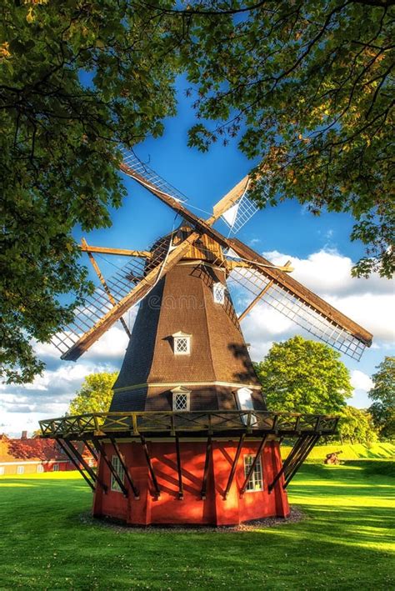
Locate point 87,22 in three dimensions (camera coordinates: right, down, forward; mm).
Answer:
(-1271, -3147, 4551)

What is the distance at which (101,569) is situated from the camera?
10281 mm

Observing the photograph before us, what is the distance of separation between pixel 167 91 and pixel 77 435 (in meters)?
12.3

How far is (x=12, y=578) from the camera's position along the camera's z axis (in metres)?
9.95

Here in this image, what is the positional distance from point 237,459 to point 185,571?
185 inches

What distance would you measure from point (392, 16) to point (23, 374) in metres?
12.7

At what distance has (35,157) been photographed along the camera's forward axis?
20.2ft

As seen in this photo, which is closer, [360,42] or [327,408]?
[360,42]

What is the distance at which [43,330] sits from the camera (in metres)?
11.0

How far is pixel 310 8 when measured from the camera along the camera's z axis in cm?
499

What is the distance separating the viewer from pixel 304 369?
3706cm

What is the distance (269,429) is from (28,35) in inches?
522

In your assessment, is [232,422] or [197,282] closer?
[232,422]

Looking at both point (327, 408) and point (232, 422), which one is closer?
point (232, 422)

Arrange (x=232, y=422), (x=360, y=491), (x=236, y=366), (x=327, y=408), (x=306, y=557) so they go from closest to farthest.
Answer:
(x=306, y=557) < (x=232, y=422) < (x=236, y=366) < (x=360, y=491) < (x=327, y=408)

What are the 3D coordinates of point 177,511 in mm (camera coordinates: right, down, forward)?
(-757, 8000, 14648)

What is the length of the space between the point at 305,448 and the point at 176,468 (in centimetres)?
540

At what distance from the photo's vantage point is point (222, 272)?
20.0 metres

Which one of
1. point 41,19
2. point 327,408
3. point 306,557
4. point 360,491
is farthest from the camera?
point 327,408

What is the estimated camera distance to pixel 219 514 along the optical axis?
47.1 ft

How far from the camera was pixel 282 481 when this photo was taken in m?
16.9

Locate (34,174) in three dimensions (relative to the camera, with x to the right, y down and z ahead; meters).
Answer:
(-2.74, -2.03, 6.64)

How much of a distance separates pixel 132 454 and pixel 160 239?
33.4 ft
